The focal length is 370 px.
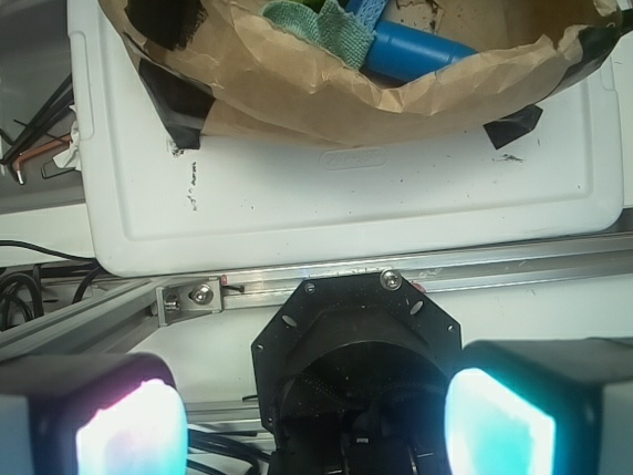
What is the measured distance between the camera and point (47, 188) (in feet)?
1.047

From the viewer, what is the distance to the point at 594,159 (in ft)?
0.933

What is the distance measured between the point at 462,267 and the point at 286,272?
14.0 cm

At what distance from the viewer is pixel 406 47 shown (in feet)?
0.812

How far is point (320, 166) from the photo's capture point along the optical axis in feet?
0.953

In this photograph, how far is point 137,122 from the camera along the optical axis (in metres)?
0.293

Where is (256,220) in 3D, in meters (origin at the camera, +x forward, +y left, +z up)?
(0.291, 0.048, 0.013)

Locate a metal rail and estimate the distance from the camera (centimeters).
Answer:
(262, 293), 29.2 centimeters

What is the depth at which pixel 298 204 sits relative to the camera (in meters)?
0.291

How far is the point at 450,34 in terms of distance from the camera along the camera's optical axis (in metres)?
0.278

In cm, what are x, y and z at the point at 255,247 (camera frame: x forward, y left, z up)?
(29.0, 4.9, -0.8)

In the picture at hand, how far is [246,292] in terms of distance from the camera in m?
0.291

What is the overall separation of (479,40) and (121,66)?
0.949 ft

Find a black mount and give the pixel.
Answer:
(353, 354)

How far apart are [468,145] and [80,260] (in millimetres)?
345

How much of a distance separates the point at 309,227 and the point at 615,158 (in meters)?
0.253
